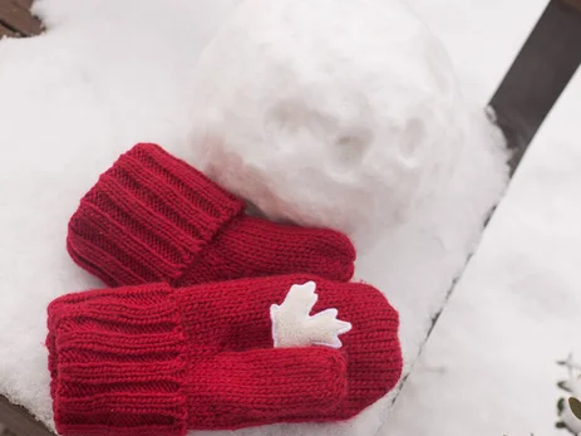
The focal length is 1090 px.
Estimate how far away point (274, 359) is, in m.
0.760
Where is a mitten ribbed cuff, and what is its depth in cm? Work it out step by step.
Pixel: (147, 219)
Endpoints: (69, 251), (220, 187)
Apparent size = sqrt((220 - 69)^2 + (251 - 187)^2) = 164 px
Actual size: about 11.8 cm
Distance from the camera = focal length * actual size / apparent size = 1090 * 11.8 / 164 = 78.4 cm
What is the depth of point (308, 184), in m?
0.766
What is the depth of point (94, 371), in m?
0.726
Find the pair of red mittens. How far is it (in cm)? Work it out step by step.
Pixel: (210, 313)
Endpoints: (54, 300), (400, 353)
Apparent size = sqrt((400 - 54)^2 + (353 - 300)^2) = 350 px
Actual size: about 24.8 cm
Distance from the camera = focal length * actual size / apparent size = 1090 * 24.8 / 350 = 77.2 cm
